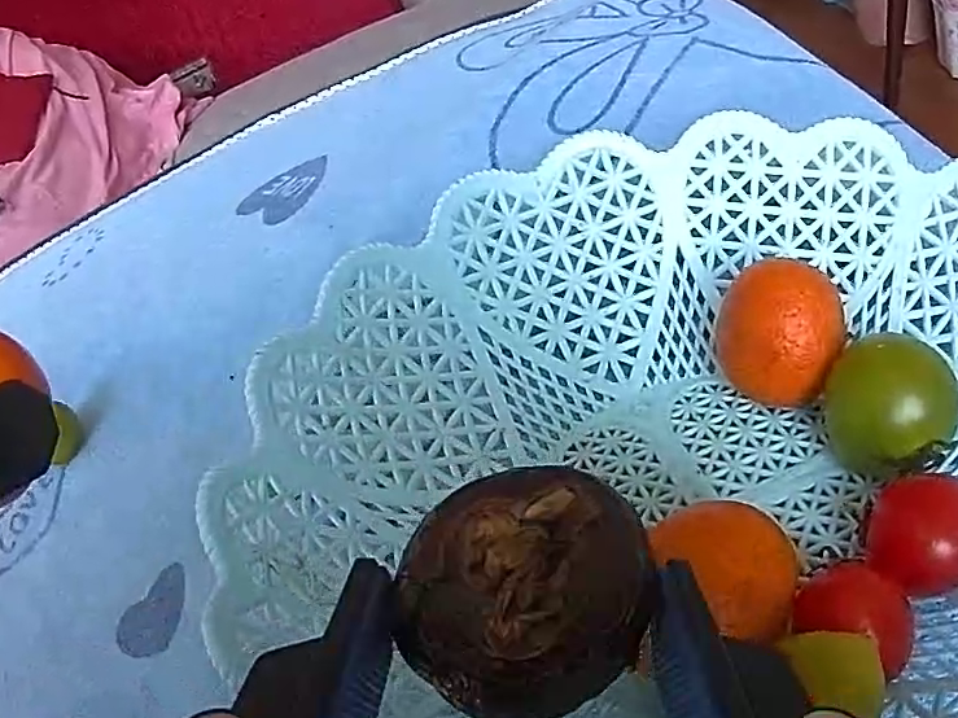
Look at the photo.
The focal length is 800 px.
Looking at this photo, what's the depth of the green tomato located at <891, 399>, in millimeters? The green tomato located at <891, 399> sits about 170 millimeters away.
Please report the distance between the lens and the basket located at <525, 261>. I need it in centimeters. 24 centimeters from the camera.
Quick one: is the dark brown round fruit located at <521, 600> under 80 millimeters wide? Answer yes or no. yes
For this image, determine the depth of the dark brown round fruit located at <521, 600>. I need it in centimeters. It's about 11 centimeters away.
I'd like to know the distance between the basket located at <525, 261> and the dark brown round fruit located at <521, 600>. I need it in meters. Around 0.15 meters.
